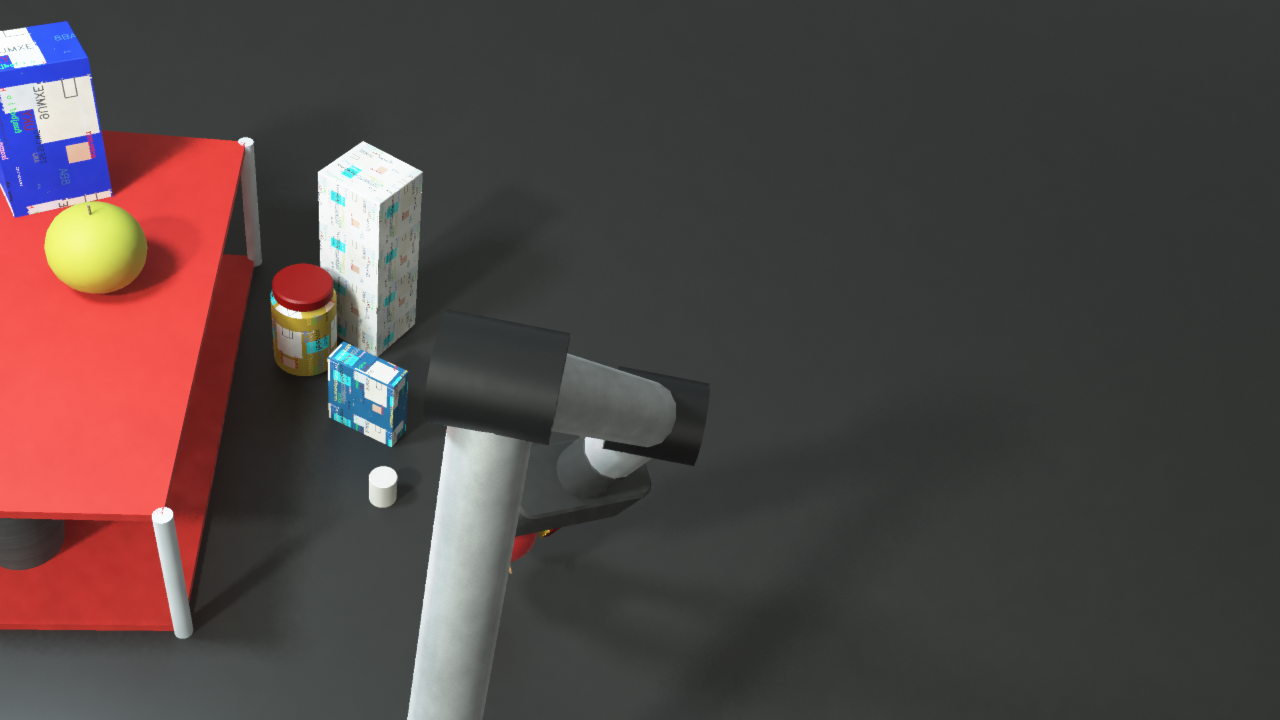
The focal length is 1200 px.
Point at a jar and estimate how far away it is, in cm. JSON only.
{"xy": [303, 319], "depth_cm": 121.3}
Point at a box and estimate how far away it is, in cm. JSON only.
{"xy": [371, 244], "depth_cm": 120.4}
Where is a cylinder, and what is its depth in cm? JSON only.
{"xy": [382, 486], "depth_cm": 115.7}
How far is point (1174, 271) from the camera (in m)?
1.685
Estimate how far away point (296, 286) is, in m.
1.214
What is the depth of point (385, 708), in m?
1.035
